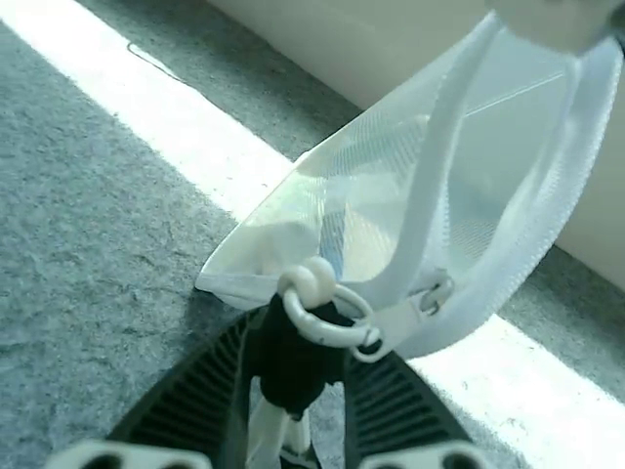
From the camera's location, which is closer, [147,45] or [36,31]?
[36,31]

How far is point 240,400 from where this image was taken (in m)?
0.102

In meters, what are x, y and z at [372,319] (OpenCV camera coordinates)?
(0.013, 0.022, 0.116)

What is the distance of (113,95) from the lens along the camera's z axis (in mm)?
348

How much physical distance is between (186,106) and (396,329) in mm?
323

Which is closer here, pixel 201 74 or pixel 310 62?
pixel 201 74

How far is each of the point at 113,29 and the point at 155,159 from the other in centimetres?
17.6

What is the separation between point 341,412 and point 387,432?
169 mm

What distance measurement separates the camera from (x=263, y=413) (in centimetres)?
12.2

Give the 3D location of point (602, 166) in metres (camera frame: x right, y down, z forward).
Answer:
(0.253, -0.062, 0.402)

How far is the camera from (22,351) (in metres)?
0.205

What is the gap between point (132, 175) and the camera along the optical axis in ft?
0.990

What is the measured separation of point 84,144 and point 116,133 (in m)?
0.026

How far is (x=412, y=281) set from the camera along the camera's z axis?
0.118 m

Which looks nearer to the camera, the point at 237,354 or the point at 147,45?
the point at 237,354

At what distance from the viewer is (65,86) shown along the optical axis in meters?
0.335

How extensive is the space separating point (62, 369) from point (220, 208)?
14.2cm

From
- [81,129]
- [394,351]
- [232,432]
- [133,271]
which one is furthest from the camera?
[81,129]

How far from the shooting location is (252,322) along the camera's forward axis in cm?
12.2

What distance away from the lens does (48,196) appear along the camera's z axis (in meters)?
0.266

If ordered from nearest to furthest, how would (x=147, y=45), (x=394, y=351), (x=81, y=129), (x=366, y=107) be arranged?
(x=394, y=351)
(x=81, y=129)
(x=147, y=45)
(x=366, y=107)

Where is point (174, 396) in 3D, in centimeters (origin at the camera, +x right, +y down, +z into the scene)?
(-3.1, 3.3, 9.2)

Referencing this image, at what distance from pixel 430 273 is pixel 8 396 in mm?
191
